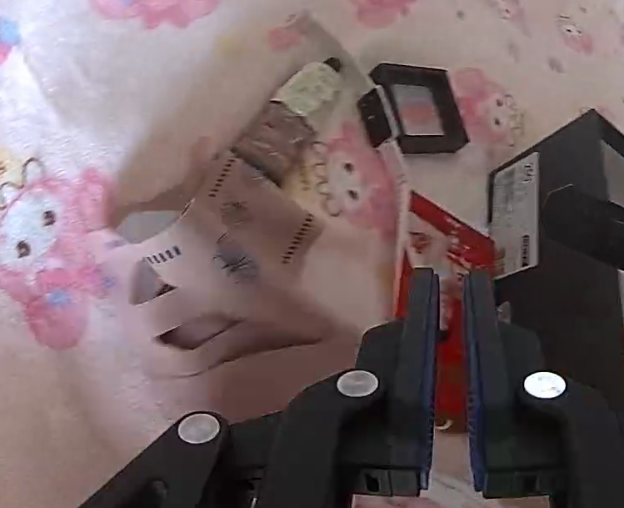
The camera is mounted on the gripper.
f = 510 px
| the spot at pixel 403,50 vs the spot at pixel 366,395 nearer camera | The spot at pixel 366,395. |
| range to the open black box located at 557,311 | 29.5 centimetres. |
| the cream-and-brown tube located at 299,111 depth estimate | 32.2 centimetres. |
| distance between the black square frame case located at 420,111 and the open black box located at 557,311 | 19.0 centimetres. |
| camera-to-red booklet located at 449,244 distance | 33.7 centimetres. |
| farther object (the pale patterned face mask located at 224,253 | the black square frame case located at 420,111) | The black square frame case. |
